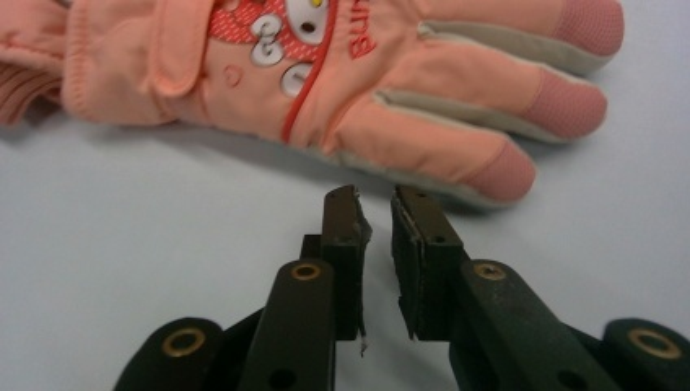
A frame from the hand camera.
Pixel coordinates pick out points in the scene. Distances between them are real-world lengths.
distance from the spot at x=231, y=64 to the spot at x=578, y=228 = 13 cm
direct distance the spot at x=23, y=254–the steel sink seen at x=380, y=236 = no steel sink in this image
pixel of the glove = x=342, y=80
